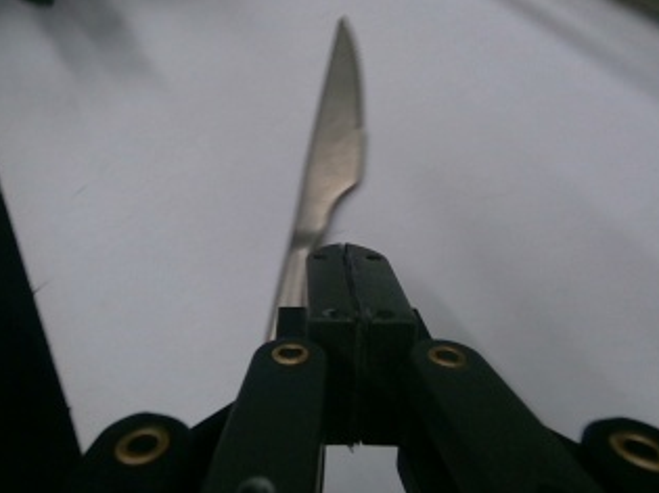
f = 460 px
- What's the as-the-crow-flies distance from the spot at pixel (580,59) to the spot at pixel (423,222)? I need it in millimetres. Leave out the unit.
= 96
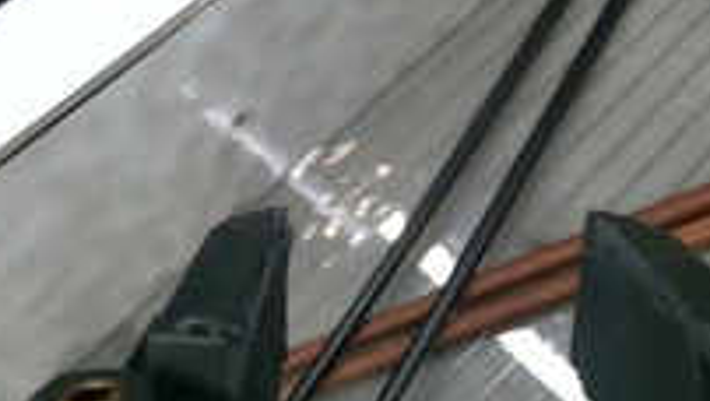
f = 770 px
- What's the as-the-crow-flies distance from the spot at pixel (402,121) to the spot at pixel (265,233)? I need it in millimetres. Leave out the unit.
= 151
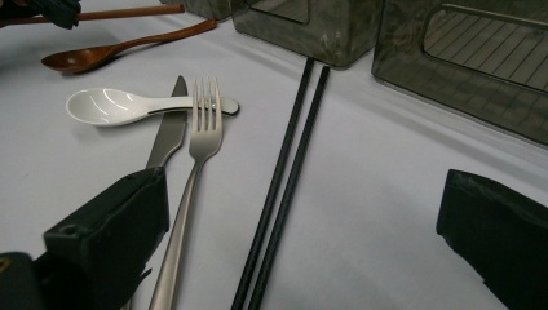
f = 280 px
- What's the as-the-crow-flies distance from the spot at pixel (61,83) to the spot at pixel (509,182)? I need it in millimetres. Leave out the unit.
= 384
